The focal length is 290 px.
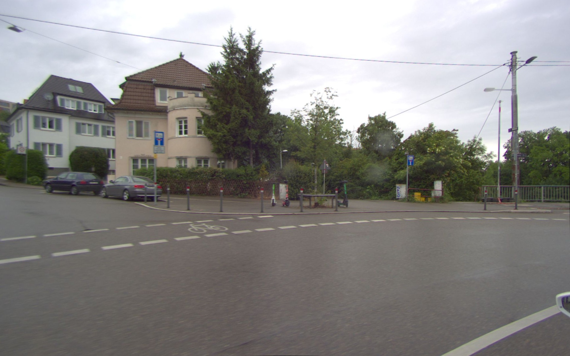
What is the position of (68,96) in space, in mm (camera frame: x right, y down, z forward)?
(-26922, -9922, 36040)

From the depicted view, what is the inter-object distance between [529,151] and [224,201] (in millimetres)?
62795

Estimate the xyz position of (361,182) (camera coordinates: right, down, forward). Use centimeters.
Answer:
(671, 21, 2651)

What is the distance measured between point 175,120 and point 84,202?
12620 mm

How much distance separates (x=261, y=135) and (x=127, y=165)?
11.7 meters

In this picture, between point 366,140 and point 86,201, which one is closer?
point 86,201

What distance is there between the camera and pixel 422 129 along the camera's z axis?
2183 cm

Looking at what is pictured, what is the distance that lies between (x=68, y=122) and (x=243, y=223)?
124 ft

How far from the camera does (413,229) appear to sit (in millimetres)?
8060

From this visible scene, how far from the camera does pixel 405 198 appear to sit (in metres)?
19.5

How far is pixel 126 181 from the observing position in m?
15.8

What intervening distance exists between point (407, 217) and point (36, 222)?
11.0 meters

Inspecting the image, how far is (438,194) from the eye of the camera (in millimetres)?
19154

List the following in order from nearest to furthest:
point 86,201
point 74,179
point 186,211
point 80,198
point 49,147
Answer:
point 186,211, point 86,201, point 80,198, point 74,179, point 49,147

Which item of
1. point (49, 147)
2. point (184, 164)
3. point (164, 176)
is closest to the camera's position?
point (164, 176)

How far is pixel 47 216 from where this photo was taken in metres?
8.67

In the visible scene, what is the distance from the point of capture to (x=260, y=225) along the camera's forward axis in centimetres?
800

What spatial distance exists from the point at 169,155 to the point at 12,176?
16111 mm

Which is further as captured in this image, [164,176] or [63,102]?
[63,102]

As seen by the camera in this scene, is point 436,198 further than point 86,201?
Yes

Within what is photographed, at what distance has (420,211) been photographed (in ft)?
38.9

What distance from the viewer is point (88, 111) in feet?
122

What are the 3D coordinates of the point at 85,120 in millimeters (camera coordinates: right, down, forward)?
(-25378, -7202, 36749)
